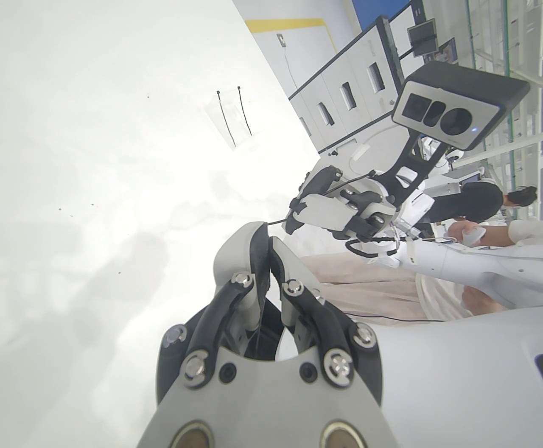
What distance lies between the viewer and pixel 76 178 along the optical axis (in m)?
0.226

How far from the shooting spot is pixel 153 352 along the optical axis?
0.248 metres

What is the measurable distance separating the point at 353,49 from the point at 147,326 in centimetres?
124.8

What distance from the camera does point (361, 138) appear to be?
3.403 ft

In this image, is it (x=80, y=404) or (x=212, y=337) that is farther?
(x=80, y=404)

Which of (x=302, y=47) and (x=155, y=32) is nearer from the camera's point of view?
(x=155, y=32)

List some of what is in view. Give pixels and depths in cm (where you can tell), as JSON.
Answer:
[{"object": "zip tie", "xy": [278, 220]}, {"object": "spare ties", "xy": [243, 112]}, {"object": "worktop", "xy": [106, 148], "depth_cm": 25.2}]

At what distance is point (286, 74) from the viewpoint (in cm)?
186.5

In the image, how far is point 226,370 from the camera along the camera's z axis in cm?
6.3

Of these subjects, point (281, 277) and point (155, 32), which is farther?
point (155, 32)

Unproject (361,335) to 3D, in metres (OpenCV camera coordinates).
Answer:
(0.034, 0.036, 0.069)

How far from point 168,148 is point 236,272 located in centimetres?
30.6

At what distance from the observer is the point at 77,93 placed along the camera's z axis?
239 mm

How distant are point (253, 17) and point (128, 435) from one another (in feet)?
8.532

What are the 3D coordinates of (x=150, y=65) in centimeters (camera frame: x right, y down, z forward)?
(-19.7, -28.5, 31.2)

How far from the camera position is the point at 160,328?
258 mm

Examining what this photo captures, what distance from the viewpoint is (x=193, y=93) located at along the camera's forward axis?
1.189ft

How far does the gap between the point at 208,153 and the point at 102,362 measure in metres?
0.344
